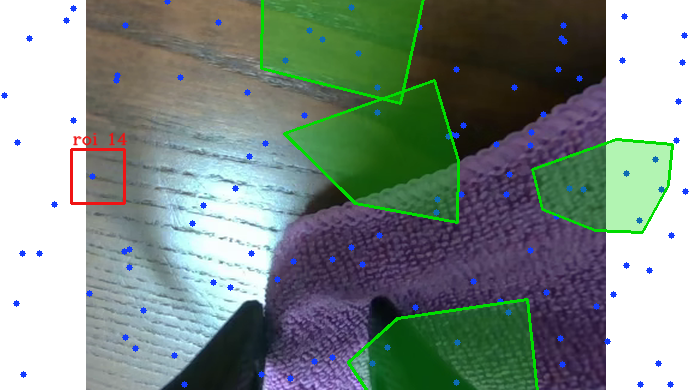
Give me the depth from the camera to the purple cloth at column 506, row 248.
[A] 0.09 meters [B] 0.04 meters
[A]
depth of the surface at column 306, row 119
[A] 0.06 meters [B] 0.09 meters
[B]
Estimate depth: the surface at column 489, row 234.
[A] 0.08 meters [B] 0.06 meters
[A]
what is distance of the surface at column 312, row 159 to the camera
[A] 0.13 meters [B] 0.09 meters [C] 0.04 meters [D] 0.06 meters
[B]
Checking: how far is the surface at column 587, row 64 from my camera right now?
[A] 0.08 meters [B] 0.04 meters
[A]
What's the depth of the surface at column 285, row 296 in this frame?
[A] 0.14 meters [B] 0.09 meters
[B]
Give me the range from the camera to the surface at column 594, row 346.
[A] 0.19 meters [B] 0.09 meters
[B]
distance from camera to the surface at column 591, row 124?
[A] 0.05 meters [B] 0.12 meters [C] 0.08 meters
[C]
